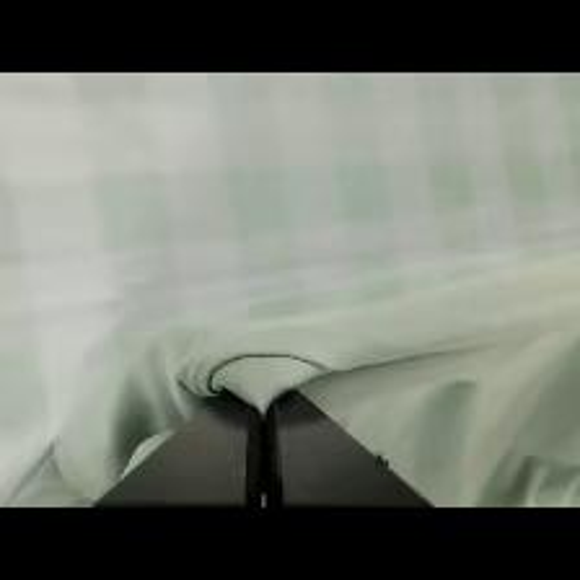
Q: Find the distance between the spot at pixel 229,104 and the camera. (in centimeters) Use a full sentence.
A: The spot at pixel 229,104 lies at roughly 36.0cm from the camera.
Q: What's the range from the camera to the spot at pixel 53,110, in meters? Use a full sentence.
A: From where the picture was taken, the spot at pixel 53,110 is about 0.316m away.
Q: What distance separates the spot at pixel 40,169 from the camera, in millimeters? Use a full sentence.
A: The spot at pixel 40,169 appears at a camera distance of 311mm.
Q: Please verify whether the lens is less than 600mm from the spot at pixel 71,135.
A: yep
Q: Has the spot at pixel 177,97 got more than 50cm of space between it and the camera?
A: nope
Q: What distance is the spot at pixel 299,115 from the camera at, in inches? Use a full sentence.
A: The estimated depth of the spot at pixel 299,115 from the camera is 15.0in.
